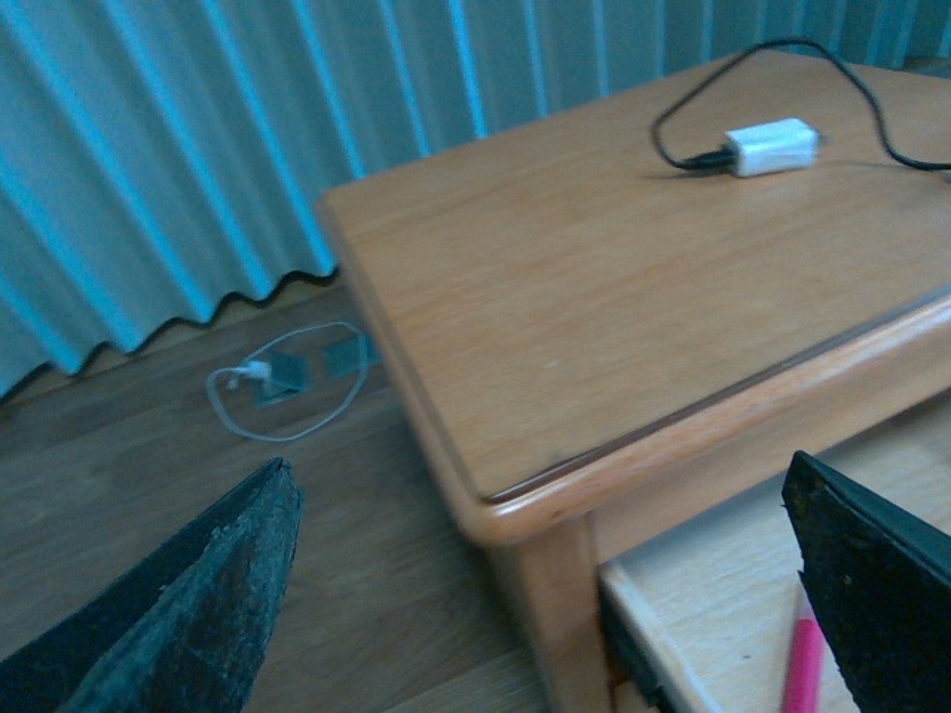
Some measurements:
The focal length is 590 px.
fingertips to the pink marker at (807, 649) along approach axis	0.137 m
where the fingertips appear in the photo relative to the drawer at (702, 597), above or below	above
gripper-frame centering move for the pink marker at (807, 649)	right by 0.186 m, then down by 0.253 m
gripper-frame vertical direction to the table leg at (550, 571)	down
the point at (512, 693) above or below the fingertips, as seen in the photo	below
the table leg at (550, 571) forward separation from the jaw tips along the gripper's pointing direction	0.120 m
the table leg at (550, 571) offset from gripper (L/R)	right by 0.027 m
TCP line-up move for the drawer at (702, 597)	right by 0.141 m, then down by 0.264 m
